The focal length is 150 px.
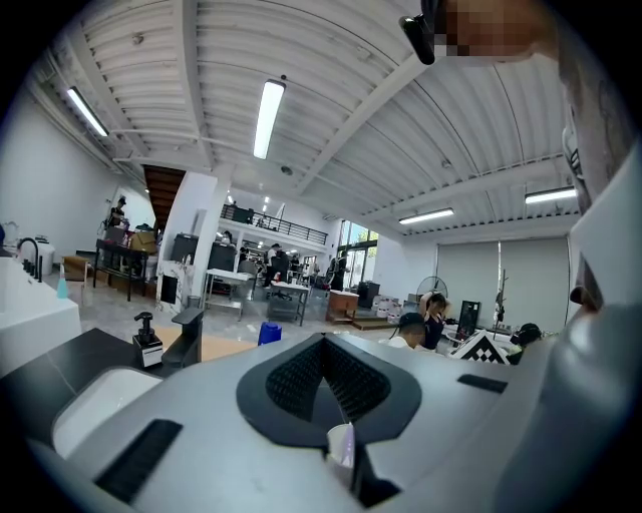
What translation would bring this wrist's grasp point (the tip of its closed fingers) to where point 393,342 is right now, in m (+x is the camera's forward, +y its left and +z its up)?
(0.789, -0.496, -0.539)

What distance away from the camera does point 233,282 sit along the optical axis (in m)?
2.438

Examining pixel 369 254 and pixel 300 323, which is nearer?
pixel 300 323

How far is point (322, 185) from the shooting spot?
2.961 metres

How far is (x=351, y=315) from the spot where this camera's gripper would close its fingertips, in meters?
3.871

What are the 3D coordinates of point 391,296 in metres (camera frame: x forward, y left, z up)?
(4.543, -2.304, -1.290)

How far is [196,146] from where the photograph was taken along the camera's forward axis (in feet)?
6.247

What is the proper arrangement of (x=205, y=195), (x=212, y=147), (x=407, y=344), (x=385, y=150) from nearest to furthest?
(x=407, y=344), (x=385, y=150), (x=212, y=147), (x=205, y=195)

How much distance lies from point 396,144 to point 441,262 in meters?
3.638

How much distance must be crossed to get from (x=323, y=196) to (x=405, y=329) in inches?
125.92

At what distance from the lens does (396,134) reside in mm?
1418

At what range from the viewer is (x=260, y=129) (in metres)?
1.370

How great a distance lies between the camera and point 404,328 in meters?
0.960

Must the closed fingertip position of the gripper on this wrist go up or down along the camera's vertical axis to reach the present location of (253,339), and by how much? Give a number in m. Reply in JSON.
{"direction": "down", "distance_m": 1.136}

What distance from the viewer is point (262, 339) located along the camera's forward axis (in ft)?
1.088

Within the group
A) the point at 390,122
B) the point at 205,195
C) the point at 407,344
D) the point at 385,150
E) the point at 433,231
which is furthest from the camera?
the point at 433,231

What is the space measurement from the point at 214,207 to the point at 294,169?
1.686 meters

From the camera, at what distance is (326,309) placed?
3821 millimetres

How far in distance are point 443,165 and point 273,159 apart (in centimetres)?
268.7

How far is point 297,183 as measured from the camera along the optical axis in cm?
303.6

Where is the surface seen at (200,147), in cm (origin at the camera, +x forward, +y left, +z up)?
(174.1, 195.7, 177.3)

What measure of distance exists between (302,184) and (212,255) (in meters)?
2.269

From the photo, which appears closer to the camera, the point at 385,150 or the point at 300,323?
the point at 385,150

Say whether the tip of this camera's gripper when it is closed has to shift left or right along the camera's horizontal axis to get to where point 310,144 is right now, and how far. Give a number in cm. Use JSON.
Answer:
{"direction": "left", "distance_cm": 15.4}

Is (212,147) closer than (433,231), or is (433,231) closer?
(212,147)

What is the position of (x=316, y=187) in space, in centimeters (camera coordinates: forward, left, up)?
(308.6, 8.8, 148.3)

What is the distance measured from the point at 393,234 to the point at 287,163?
11.875 feet
